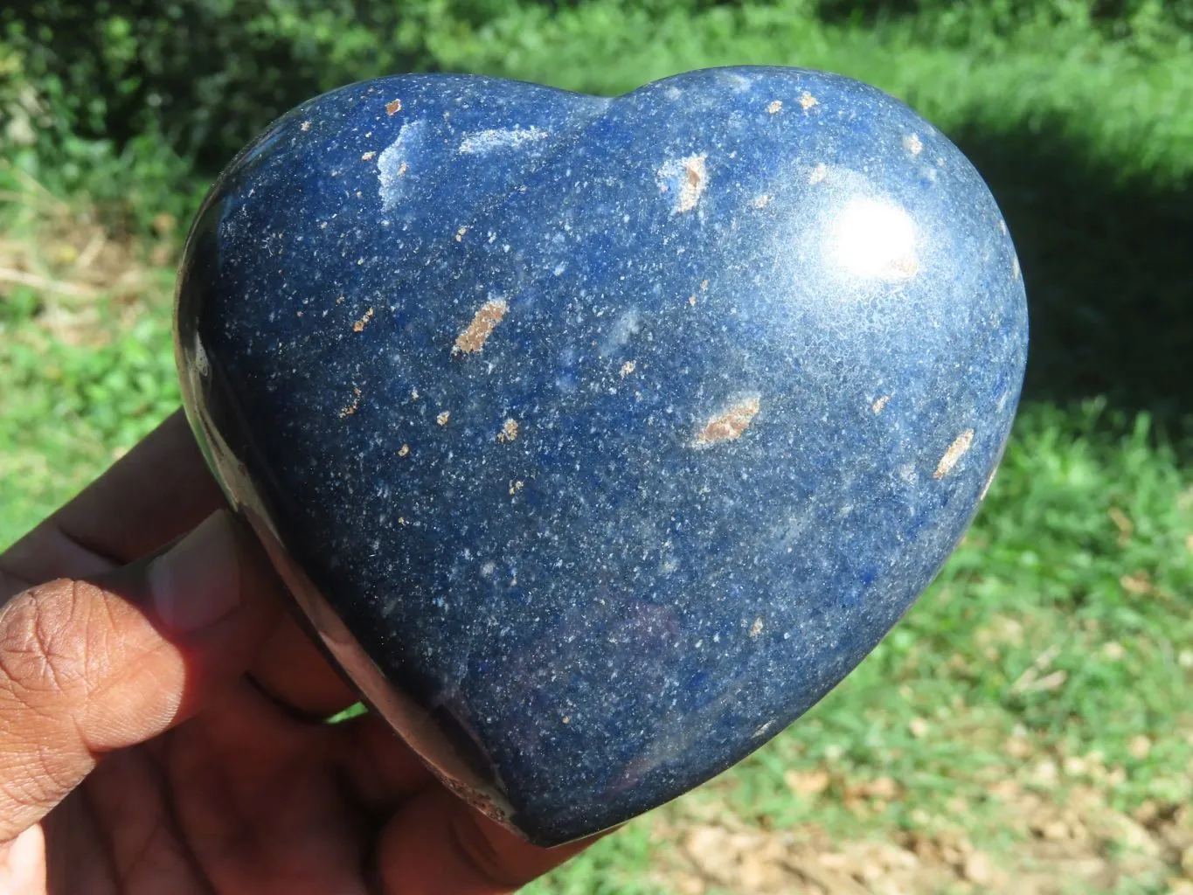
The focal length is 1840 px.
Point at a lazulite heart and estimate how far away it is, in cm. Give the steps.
Position in the image: (601, 408)
Edge pixels: (202, 432), (1019, 378)
Size in pixels = √((1019 - 202)² + (432 - 378)²) = 819 px
Physical size ≈ 9.9 cm
Distance from the camera = focal length × physical size / size in pixels = 1840 × 9.9 / 819 = 22.2 cm
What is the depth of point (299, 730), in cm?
29.0
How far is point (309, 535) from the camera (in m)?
0.222
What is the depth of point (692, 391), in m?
0.218
